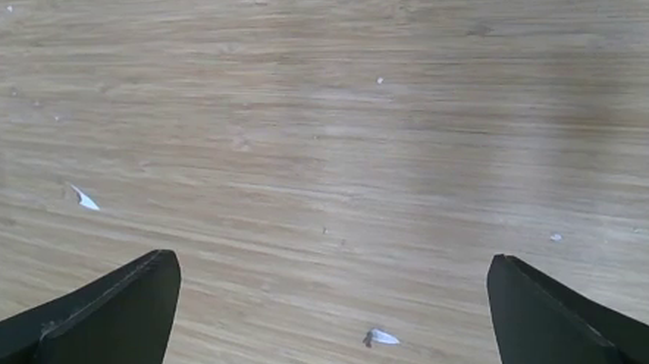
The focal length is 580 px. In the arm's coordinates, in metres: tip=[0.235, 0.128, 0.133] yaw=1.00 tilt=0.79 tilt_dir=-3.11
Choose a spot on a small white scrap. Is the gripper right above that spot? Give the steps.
Small white scrap: at (378, 336)
Spot straight below the gripper: (470, 176)
Gap right in the picture ≈ -0.043 m
Gap up in the picture ≈ -0.090 m
Picture right, in the arm's axes = (cos(yaw), sin(yaw)) = (cos(1.00), sin(1.00)) = (0.540, 0.841)
Picture up, in the arm's axes = (-sin(yaw), cos(yaw)) = (-0.841, 0.540)
Move = gap right * picture right + gap up * picture up = -0.043 * (0.540, 0.841) + (-0.090) * (-0.841, 0.540) = (0.052, -0.085) m
Goal = tip + move = (0.235, 0.128) + (0.052, -0.085) = (0.287, 0.043) m
Distance to move = sqrt(0.052^2 + (-0.085)^2) = 0.100 m
Lined up (within 0.02 m)? 0.100 >= 0.02, so no
